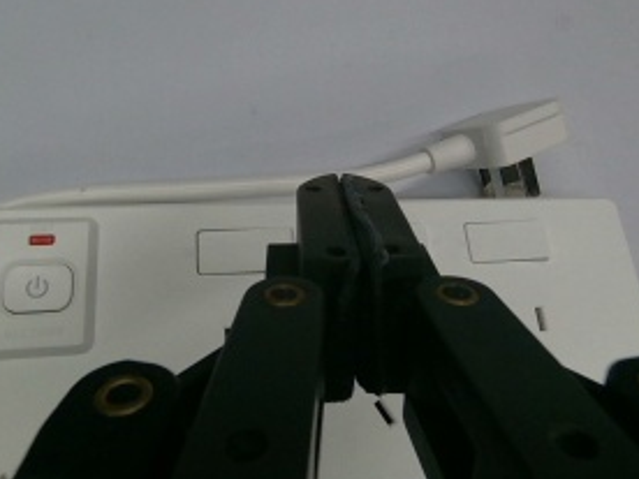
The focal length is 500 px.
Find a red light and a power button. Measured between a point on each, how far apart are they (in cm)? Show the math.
Red light: at (38, 239), depth ≈ 14.3 cm
Power button: at (38, 285), depth ≈ 13.9 cm
Offset in the image plane ≈ 1.3 cm
Depth offset = 14.3 - 13.9 = 0.4 cm
Distance = √(offset in the image plane² + depth offset²) = √(1.3² + 0.4²) = 1.4 cm
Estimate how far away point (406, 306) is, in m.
0.079
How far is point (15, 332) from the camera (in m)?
0.135
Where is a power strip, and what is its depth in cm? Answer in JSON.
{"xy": [109, 285], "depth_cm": 14.5}
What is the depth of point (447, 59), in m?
0.227
